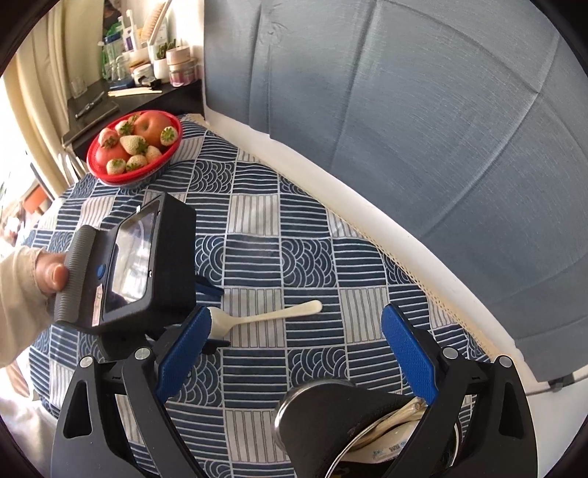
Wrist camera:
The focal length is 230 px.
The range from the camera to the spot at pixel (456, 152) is 21 centimeters.
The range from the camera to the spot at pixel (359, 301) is 29 centimeters.
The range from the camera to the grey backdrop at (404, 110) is 22 centimeters.
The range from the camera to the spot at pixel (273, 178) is 36 centimeters.
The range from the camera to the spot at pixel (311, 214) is 34 centimeters.
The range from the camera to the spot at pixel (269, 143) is 42 centimeters.
